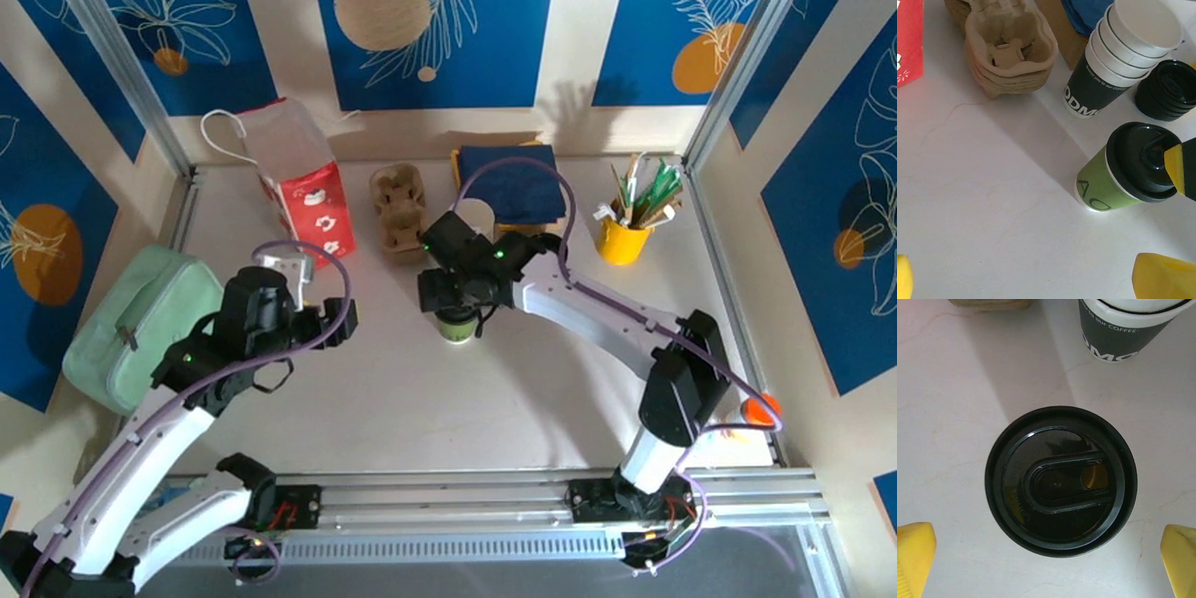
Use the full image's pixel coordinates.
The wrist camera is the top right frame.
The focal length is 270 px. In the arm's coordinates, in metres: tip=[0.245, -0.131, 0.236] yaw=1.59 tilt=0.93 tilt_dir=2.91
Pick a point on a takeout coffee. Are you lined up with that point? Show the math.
Takeout coffee: pixel (1109, 186)
Spot straight below the gripper: (956, 286)
Error right in the image: about 0.139 m
Error up in the image: about 0.094 m
Image right, in the arm's axes = (cos(yaw), sin(yaw)) = (cos(1.59), sin(1.59)) = (-0.019, 1.000)
Image up, in the arm's axes = (-sin(yaw), cos(yaw)) = (-1.000, -0.019)
Move = error right * image right + error up * image up = 0.139 * (-0.019, 1.000) + 0.094 * (-1.000, -0.019) = (-0.097, 0.137) m
New position = tip + move = (0.245, -0.131) + (-0.097, 0.137) = (0.148, 0.006) m
Length of the move = sqrt((-0.097)^2 + 0.137^2) = 0.168 m
Lined up (within 0.02 m)? 0.168 >= 0.02, so no
